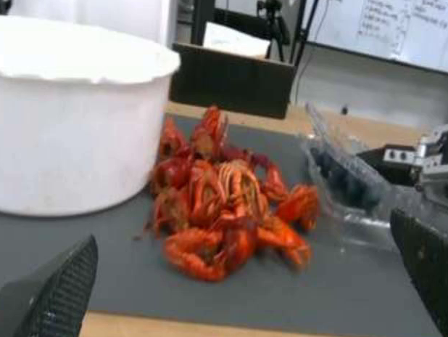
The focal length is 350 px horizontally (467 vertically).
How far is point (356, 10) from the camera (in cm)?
241.3
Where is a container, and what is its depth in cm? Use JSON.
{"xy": [44, 110], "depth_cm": 23.5}
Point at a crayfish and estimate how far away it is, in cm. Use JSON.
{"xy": [213, 209], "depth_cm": 27.2}
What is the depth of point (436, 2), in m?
2.439
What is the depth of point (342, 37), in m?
2.464
